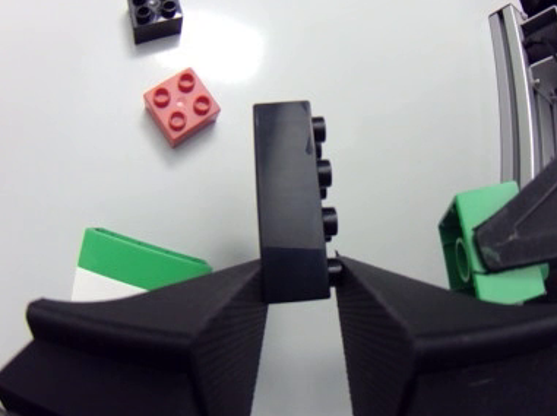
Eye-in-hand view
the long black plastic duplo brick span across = 2.2 centimetres
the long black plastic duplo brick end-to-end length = 7.1 centimetres
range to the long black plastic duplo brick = 11.3 centimetres
